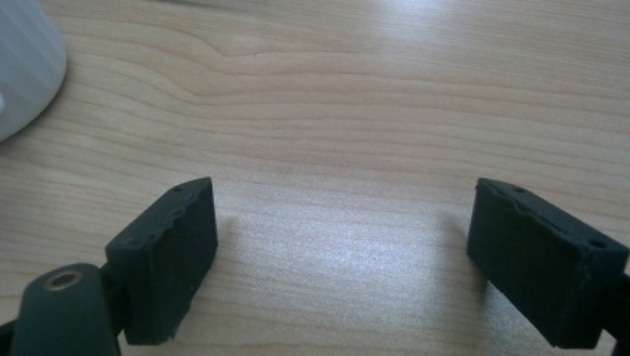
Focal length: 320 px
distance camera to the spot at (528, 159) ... 12 cm
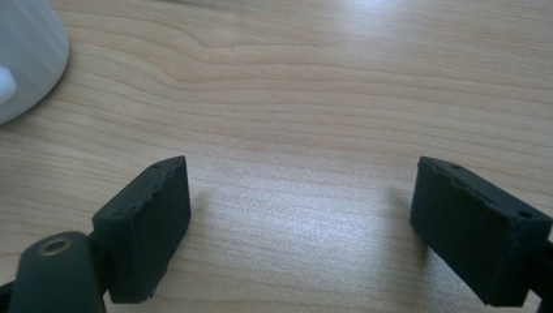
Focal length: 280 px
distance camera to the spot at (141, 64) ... 14 cm
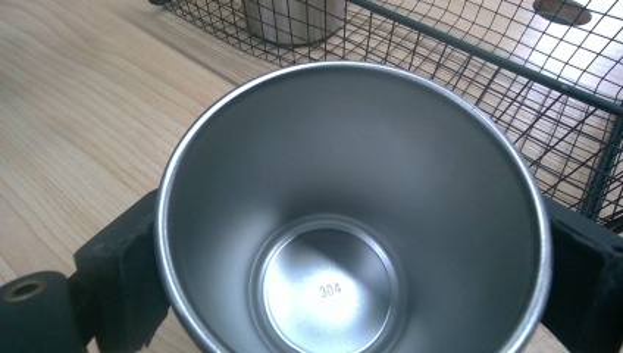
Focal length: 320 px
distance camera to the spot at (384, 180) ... 10 cm
